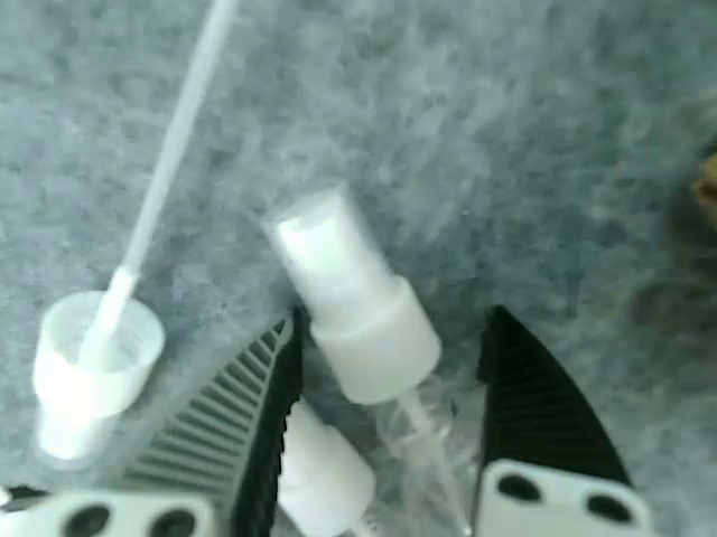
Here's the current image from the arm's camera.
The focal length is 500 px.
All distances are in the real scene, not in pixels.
[request] How much is the distance from pixel [215, 271] to pixel [46, 49]?
[reply] roughly 57 mm
[request] How distant is pixel [275, 265] from pixel [55, 31]?
[reply] roughly 65 mm
[request] Which has the lower depth value, pixel [33, 323] or pixel [46, 49]?
[reply] pixel [46, 49]
[request] How far is it from pixel [259, 378] over to pixel [531, 219]?
[reply] roughly 68 mm
[request] Could you estimate how far pixel [215, 271] is from the camera?
[reply] roughly 124 mm
[request] How far away from the viewer does pixel [259, 378] sit?
[reply] roughly 103 mm
[request] Could you estimate how far pixel [55, 31] is from the camera?
[reply] roughly 100 mm
[request] Tell me the distance between the camera and pixel [275, 265].
[reply] roughly 122 mm
